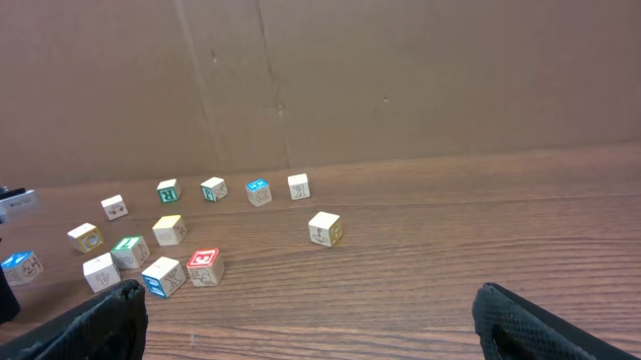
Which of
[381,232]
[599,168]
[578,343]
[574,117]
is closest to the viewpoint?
[578,343]

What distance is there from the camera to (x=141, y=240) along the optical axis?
1.420 ft

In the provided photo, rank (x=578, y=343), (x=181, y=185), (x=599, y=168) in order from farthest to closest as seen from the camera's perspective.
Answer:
(x=181, y=185)
(x=599, y=168)
(x=578, y=343)

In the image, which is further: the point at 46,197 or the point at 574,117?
the point at 46,197

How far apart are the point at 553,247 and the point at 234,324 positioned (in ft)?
1.126

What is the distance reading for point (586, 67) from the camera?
0.516 metres

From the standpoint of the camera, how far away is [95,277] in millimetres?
384

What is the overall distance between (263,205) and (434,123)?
13.09 inches

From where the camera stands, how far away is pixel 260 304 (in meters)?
0.340

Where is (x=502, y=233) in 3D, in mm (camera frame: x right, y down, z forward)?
(213, 63, 386)

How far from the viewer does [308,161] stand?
2.136ft

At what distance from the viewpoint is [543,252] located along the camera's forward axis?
35.0 centimetres

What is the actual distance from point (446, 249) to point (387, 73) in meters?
0.321

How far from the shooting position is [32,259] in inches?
17.28

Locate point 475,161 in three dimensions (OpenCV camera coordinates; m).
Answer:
(0.264, -0.031, 0.563)

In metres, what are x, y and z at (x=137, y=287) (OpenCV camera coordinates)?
(-0.051, 0.030, 0.091)

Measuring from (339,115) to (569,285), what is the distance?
0.417 m

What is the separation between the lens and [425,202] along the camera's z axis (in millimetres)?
472

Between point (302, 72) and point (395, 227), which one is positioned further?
point (302, 72)

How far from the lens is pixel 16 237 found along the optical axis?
0.550m

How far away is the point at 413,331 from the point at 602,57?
52.8cm

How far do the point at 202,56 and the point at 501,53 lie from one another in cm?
50.7

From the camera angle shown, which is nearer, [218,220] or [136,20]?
[218,220]
